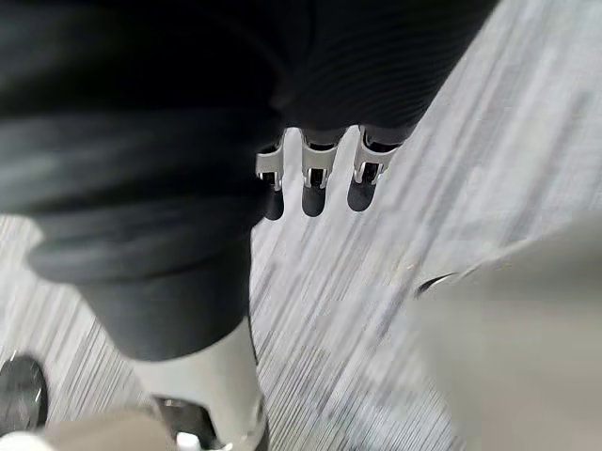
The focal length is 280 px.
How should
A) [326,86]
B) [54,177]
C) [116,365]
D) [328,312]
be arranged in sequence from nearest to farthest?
[54,177], [326,86], [328,312], [116,365]

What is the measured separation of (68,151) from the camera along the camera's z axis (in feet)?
0.145

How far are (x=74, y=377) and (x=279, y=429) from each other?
710 millimetres

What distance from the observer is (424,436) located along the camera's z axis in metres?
0.475

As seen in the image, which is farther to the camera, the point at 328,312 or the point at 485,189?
the point at 328,312

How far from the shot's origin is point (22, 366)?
0.972 meters

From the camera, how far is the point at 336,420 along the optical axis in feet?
1.754

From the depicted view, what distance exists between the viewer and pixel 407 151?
1.765 feet

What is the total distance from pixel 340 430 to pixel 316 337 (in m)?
0.169

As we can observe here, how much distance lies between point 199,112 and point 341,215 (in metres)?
0.542

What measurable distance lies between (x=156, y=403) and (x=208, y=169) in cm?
5.7

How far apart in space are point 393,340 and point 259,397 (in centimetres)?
49.1

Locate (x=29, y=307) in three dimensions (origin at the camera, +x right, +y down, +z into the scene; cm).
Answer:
(-97.1, 26.0, 103.0)

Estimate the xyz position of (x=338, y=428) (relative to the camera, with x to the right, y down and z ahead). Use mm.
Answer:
(82, 360, 532)

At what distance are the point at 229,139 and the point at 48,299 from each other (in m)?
1.274

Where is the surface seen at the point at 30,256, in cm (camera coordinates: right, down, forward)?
(-5.0, 0.4, 5.4)

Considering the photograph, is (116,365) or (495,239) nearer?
(495,239)

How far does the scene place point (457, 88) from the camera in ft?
1.683

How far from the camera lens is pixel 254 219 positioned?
6.7 centimetres

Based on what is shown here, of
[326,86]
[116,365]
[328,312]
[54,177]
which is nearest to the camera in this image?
[54,177]

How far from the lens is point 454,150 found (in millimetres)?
504

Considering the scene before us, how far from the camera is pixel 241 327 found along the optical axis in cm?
7.1

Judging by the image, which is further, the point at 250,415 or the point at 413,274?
the point at 413,274
